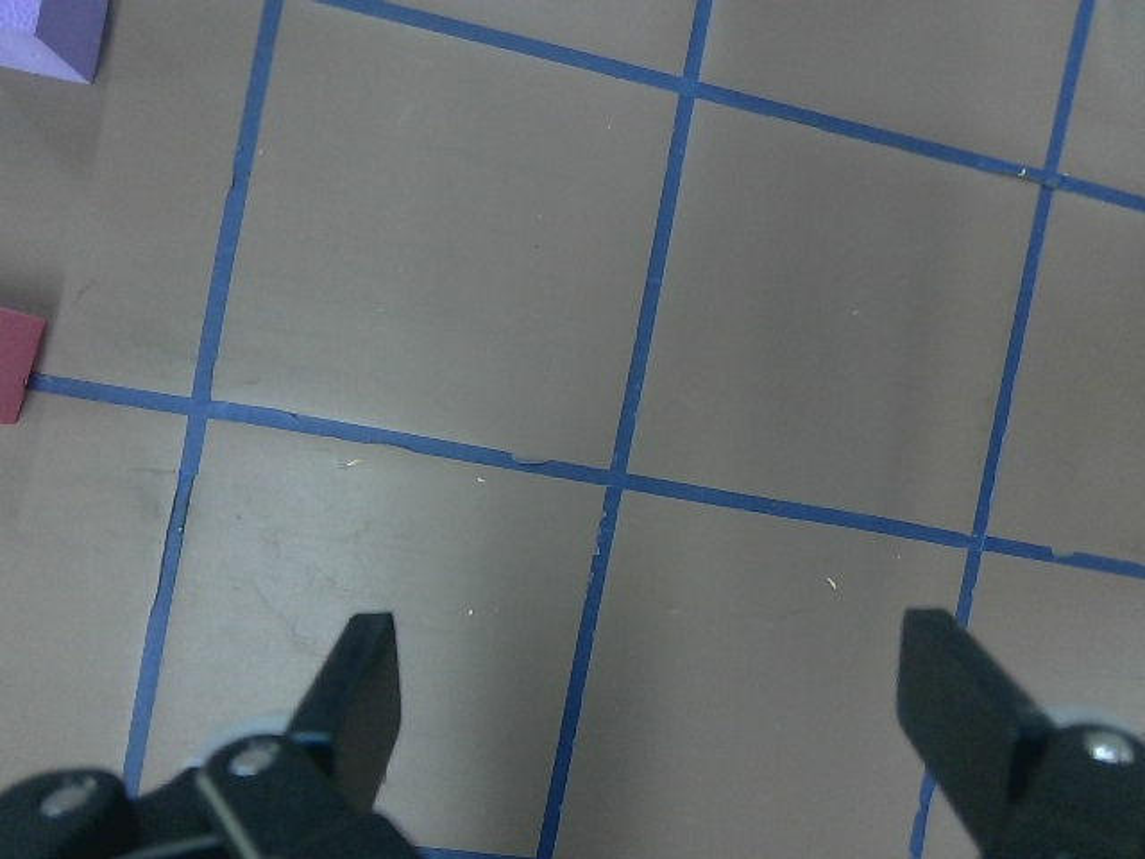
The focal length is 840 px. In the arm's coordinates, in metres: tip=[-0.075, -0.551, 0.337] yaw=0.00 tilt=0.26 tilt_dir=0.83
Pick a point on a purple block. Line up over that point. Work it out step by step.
Purple block: at (49, 36)
Spot straight below the gripper: (522, 484)
Offset right in the picture ~ -0.233 m
Offset up in the picture ~ 0.228 m
Picture right, in the arm's axes = (cos(yaw), sin(yaw)) = (cos(0.00), sin(0.00)) = (1.000, 0.000)
Picture up, in the arm's axes = (-sin(yaw), cos(yaw)) = (0.000, 1.000)
Move = offset right * picture right + offset up * picture up = -0.233 * (1.000, 0.000) + 0.228 * (0.000, 1.000) = (-0.233, 0.228) m
Target = tip + move = (-0.075, -0.551) + (-0.233, 0.228) = (-0.308, -0.323) m
Length of the move = sqrt((-0.233)**2 + 0.228**2) = 0.326 m
Lined up already (within 0.02 m)? 0.326 >= 0.02, so no
